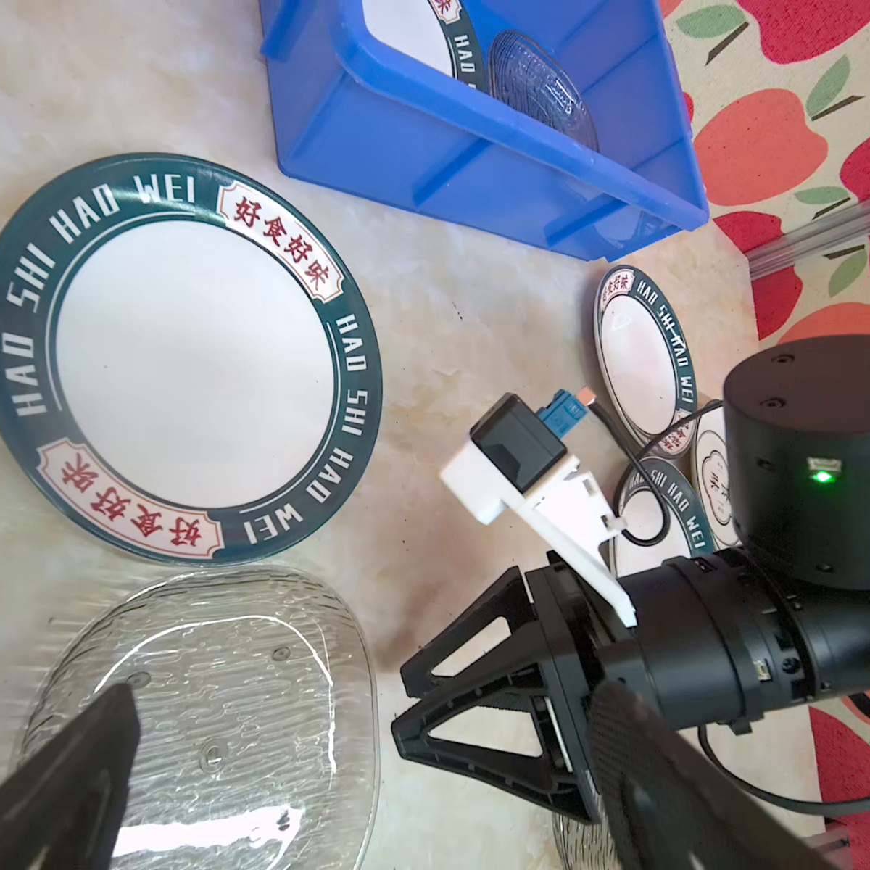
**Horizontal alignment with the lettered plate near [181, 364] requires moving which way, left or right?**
left

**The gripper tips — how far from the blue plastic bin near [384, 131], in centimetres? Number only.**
25.5

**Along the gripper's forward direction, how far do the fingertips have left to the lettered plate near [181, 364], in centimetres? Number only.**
15.3

